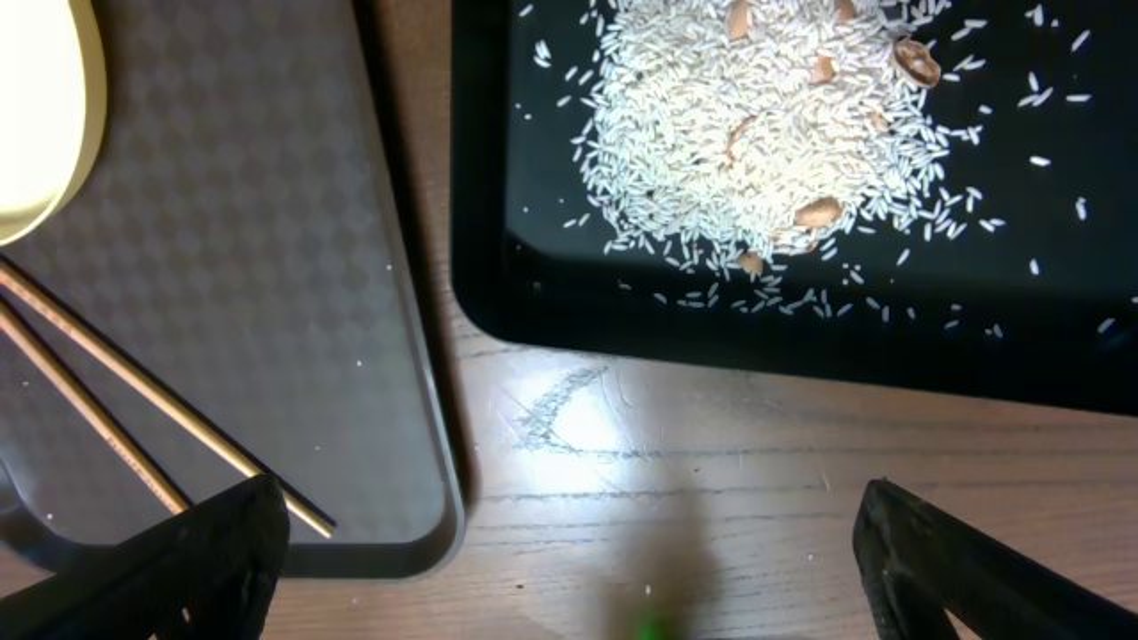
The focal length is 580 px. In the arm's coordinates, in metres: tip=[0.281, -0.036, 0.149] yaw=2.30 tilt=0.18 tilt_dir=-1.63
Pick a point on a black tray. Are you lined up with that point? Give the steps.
Black tray: pixel (539, 294)
Spot straight below the gripper: (615, 289)
Gap right in the image ≈ -0.032 m
Gap up in the image ≈ -0.003 m
Image right, in the arm's axes = (cos(yaw), sin(yaw)) = (cos(2.30), sin(2.30)) = (-0.666, 0.746)
Image up, in the arm's axes = (-sin(yaw), cos(yaw)) = (-0.746, -0.666)
Move = gap right × image right + gap up × image up = -0.032 × (-0.666, 0.746) + (-0.003) × (-0.746, -0.666) = (0.024, -0.022) m
Target = tip + move = (0.281, -0.036) + (0.024, -0.022) = (0.305, -0.058) m
Distance to move = √(0.024² + (-0.022)²) = 0.033 m
Lined up (within 0.02 m)? 0.033 ≥ 0.02, so no
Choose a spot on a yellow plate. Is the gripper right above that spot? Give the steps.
Yellow plate: pixel (54, 72)
Spot straight below the gripper: (615, 289)
Gap right in the image ≈ -0.246 m
Gap up in the image ≈ 0.090 m
Image right, in the arm's axes = (cos(yaw), sin(yaw)) = (cos(2.30), sin(2.30)) = (-0.666, 0.746)
Image up, in the arm's axes = (-sin(yaw), cos(yaw)) = (-0.746, -0.666)
Move = gap right × image right + gap up × image up = -0.246 × (-0.666, 0.746) + 0.090 × (-0.746, -0.666) = (0.097, -0.243) m
Target = tip + move = (0.281, -0.036) + (0.097, -0.243) = (0.378, -0.279) m
Distance to move = √(0.097² + (-0.243)²) = 0.262 m
Lined up (within 0.02 m)? 0.262 ≥ 0.02, so no
